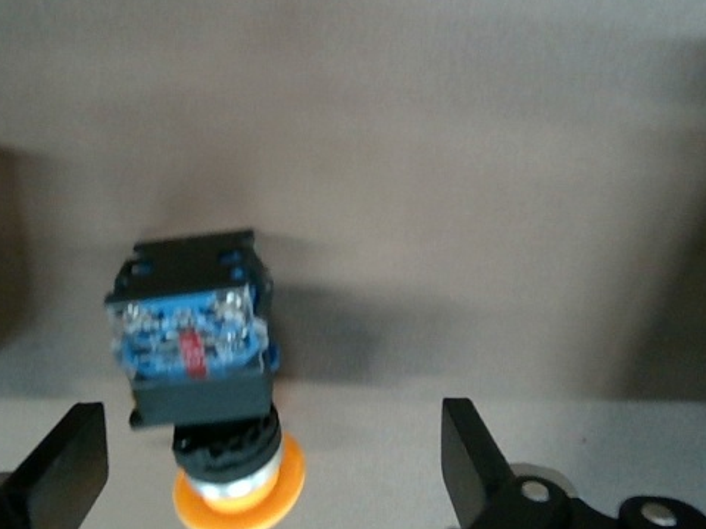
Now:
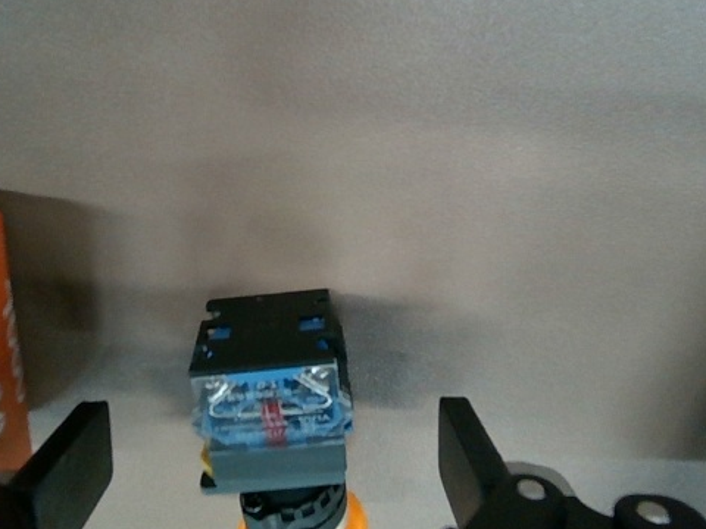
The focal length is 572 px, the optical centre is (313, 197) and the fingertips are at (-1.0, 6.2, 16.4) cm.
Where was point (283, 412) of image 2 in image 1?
[200, 341]
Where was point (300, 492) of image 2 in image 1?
[227, 426]
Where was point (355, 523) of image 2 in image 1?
[292, 464]
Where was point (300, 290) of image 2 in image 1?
[226, 232]
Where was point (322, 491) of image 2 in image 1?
[251, 426]
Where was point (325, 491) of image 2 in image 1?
[254, 426]
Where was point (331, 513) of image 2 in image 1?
[261, 448]
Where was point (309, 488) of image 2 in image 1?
[235, 421]
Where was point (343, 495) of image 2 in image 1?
[275, 433]
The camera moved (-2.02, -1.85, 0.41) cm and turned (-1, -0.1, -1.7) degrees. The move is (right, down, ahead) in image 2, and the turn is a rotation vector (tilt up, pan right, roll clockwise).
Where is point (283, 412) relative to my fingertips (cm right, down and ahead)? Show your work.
In image 1: (200, 341)
Lens distortion: small
Corrected for the turn = (200, 341) rotated by (1, 0.1, 1.7) degrees = (197, 327)
Disparity in x = 197 - 283 = -86 px
Pixels from centre = 197 - 313 = -116 px
Depth = (focal length * move right - pixels from centre * move ahead) / disparity = (572 * (-2.02) - (-116) * 0.41) / (-86) = (-1155.44 - (-47.56)) / (-86) = -1107.88 / (-86) = 12.9 cm
Right of the camera = (x - centre x) * depth / focal length = (283 - 313) * 12.9 / 572 = -0.7 cm
Down from the camera = (y - centre y) * depth / focal length = (412 - 197) * 12.9 / 572 = 4.8 cm
From the fingertips = (right, down, depth) - fingertips = (-0.7, 4.8, 12.9) - (-1.0, 6.2, 16.4) = (0.3, -1.4, -3.5) cm
Between the fingers? maybe
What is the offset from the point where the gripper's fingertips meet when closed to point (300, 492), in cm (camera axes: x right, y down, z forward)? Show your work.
In image 1: (227, 426)
Lens distortion: small
Corrected for the turn = (227, 426) rotated by (1, 0.1, 1.7) degrees = (222, 412)
Disparity in y = 412 - 492 = -80 px
Pixels from centre = 412 - 197 = 215 px
Depth = (focal length * move down - pixels from centre * move ahead) / disparity = (572 * (-1.85) - 215 * 0.41) / (-80) = (-1058.2 - 88.15) / (-80) = -1146.35 / (-80) = 14.3 cm
Right of the camera = (x - centre x) * depth / focal length = (300 - 313) * 14.3 / 572 = -0.3 cm
Down from the camera = (y - centre y) * depth / focal length = (492 - 197) * 14.3 / 572 = 7.4 cm
From the fingertips = (right, down, depth) - fingertips = (-0.3, 7.4, 14.3) - (-1.0, 6.2, 16.4) = (0.7, 1.2, -2.1) cm
Between the fingers? maybe
